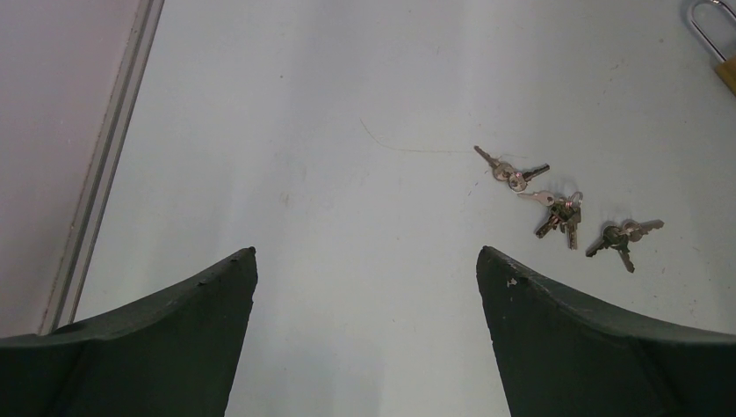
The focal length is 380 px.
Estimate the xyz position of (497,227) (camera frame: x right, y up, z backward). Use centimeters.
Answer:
(11.9, -1.7, -34.7)

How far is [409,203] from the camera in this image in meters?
0.353

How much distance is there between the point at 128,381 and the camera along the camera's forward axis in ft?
0.234

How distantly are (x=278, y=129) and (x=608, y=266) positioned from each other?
1.090 feet

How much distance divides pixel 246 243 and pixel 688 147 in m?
0.430

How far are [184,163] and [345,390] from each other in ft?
0.849

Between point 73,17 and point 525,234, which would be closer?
point 525,234

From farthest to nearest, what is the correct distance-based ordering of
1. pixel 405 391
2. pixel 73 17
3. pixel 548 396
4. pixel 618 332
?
pixel 73 17, pixel 405 391, pixel 548 396, pixel 618 332

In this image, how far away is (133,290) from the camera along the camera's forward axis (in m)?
0.343

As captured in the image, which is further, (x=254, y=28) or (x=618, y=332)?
(x=254, y=28)

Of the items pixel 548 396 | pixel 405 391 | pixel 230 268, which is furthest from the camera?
pixel 405 391

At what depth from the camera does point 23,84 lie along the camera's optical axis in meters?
0.332

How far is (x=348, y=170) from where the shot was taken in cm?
36.1

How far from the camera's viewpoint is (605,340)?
0.068m

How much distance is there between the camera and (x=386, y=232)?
0.348m

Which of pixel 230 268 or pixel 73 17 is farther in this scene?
pixel 73 17

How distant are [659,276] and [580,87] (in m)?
0.192

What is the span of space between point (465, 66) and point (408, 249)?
194mm

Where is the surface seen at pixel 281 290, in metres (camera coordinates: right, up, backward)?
(-0.078, -0.074, -0.340)

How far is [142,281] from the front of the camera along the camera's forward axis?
34.4cm

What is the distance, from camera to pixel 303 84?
38.0 centimetres

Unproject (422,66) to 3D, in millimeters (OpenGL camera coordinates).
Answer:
(55, 144, -382)

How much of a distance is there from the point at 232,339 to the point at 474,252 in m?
0.261
